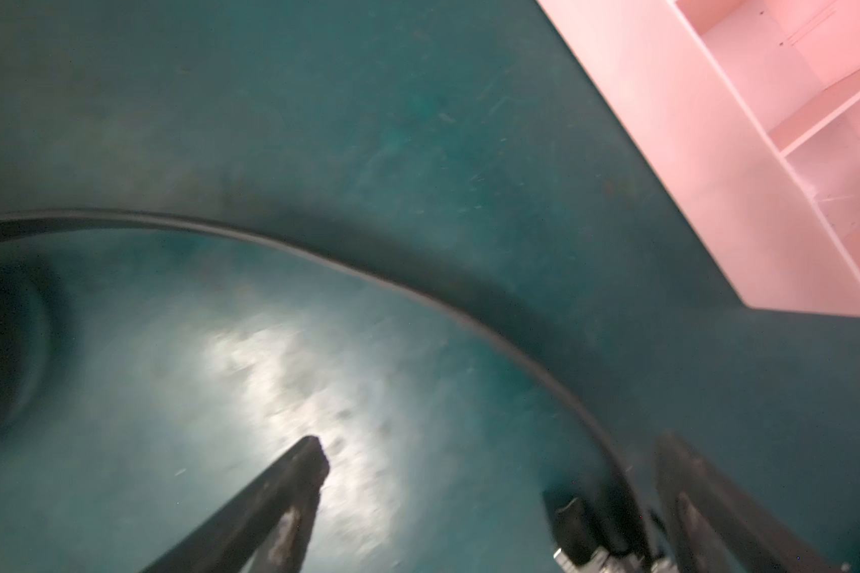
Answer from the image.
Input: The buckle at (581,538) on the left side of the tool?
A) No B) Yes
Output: A
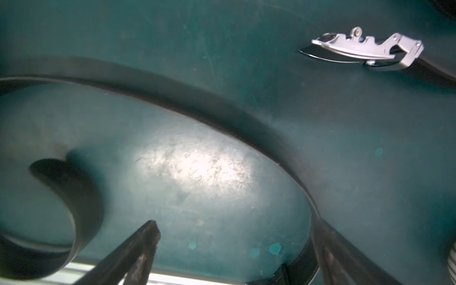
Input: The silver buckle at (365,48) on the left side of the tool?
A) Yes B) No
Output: B
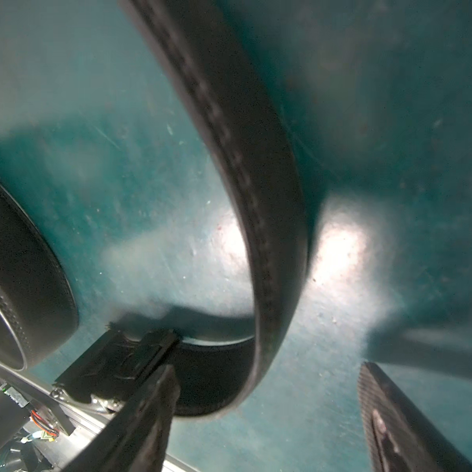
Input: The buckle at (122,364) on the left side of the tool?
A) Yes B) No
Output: A
